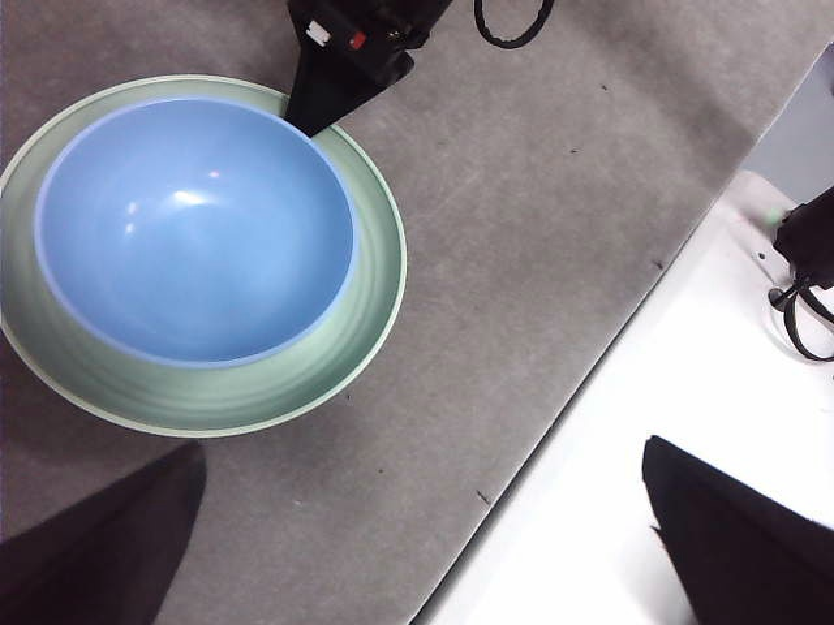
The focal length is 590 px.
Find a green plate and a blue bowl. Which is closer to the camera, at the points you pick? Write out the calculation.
Green plate: at (143, 396), depth ≈ 29.1 cm
Blue bowl: at (196, 224), depth ≈ 32.8 cm
Depths: 29.1 < 32.8
Closer: green plate
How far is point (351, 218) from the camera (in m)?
0.307
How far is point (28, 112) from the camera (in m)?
0.335
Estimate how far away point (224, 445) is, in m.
0.299
